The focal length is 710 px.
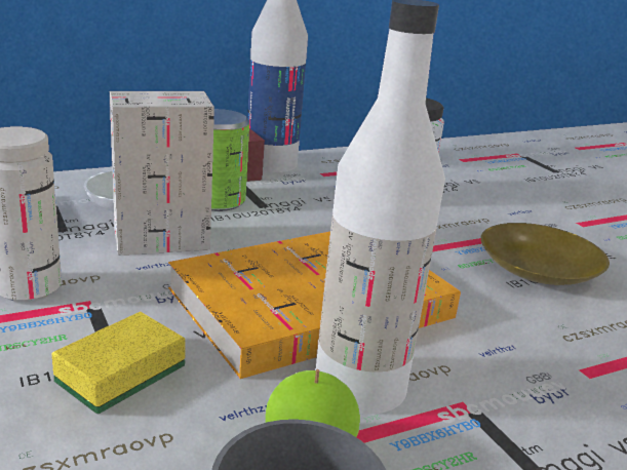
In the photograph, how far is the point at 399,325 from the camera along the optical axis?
1.718 feet

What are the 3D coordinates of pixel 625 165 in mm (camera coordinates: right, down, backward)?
(504, -112, -1174)

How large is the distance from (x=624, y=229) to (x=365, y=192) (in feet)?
1.909

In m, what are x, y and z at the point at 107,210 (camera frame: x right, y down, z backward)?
(-0.248, -0.029, -0.846)

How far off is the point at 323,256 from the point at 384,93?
0.908 ft

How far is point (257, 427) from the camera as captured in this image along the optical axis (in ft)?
1.190

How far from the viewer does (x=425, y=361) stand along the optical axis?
0.625 m

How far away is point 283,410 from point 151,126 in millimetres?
347

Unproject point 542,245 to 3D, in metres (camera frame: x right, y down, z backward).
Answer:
(0.267, 0.013, -0.845)

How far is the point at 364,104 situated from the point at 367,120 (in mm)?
932

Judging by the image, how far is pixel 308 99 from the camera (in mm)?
1336

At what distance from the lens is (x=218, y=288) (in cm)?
64.6

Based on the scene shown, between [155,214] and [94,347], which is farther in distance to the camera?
[155,214]

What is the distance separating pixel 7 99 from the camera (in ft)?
3.579

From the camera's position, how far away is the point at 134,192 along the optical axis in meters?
0.722

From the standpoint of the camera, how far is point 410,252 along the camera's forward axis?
498mm

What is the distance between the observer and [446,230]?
0.882 meters

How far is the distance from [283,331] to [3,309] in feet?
0.856

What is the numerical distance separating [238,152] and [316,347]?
0.322 metres
